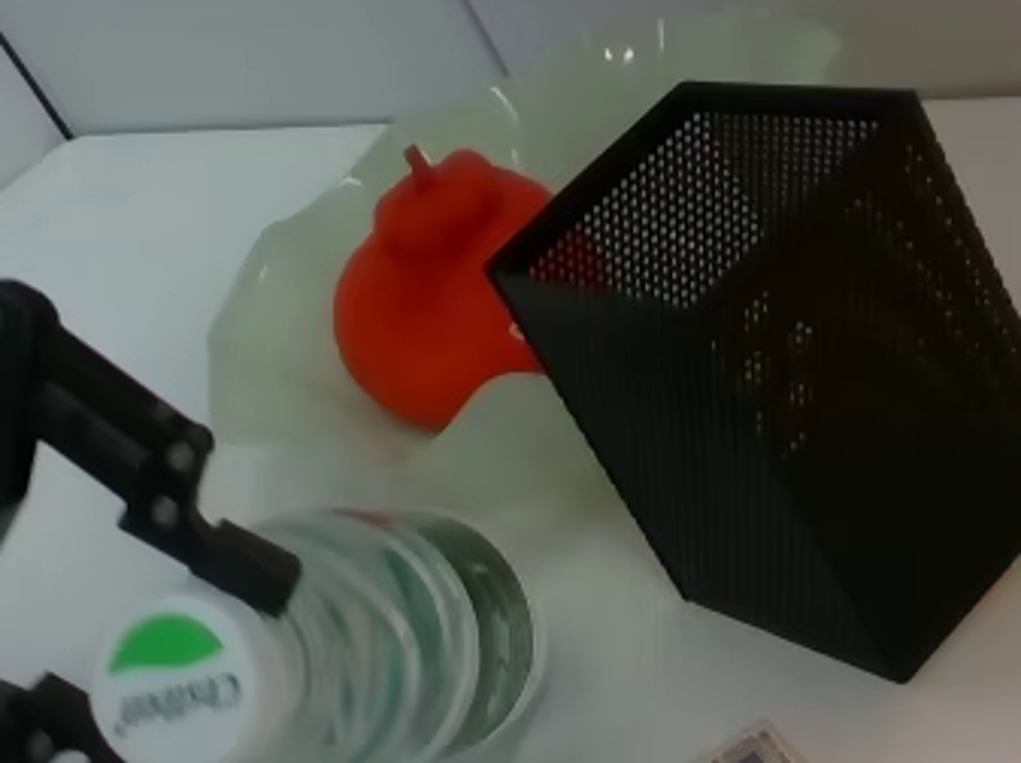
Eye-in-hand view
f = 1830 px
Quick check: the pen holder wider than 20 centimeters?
No.
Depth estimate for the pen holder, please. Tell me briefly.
It's about 36.9 centimeters away.
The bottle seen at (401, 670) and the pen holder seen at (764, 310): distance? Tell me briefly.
I'd say 10.3 centimeters.
